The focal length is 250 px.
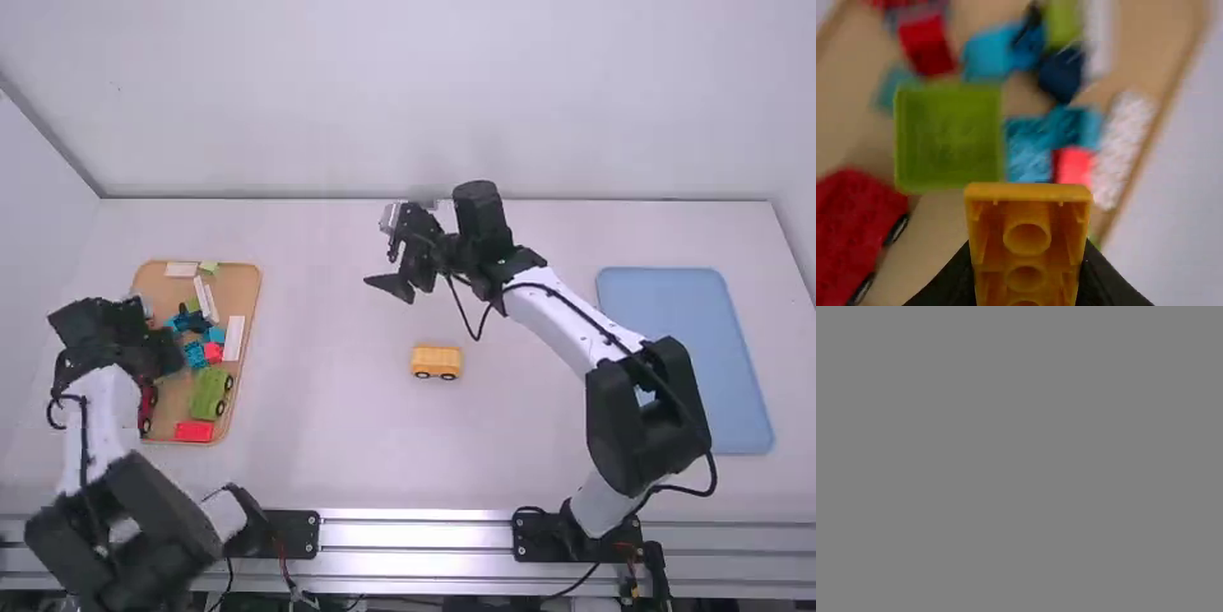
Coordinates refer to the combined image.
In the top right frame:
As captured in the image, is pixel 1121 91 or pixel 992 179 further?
pixel 1121 91

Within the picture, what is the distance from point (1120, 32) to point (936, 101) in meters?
0.19

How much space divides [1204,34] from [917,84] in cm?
28.4

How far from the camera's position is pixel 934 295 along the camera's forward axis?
0.06 metres

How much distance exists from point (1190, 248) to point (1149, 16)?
22.8 cm

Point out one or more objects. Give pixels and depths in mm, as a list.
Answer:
- yellow block [1026, 220]: 68 mm

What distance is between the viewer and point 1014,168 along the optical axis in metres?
0.19

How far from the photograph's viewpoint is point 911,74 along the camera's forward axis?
0.20 metres

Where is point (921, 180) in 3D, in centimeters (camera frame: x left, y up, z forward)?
(7.2, -1.7, 17.2)

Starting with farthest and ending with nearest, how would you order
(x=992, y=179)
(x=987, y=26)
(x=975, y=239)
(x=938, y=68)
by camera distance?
(x=987, y=26)
(x=938, y=68)
(x=992, y=179)
(x=975, y=239)

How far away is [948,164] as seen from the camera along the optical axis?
0.18m

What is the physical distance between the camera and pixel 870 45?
0.21 meters

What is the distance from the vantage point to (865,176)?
181mm

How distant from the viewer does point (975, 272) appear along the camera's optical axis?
0.07 meters

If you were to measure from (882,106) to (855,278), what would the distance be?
127mm

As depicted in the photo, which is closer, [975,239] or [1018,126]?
[975,239]

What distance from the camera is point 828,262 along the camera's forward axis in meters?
0.17

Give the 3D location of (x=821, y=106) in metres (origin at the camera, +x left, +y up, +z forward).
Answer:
(0.163, 0.039, 0.197)
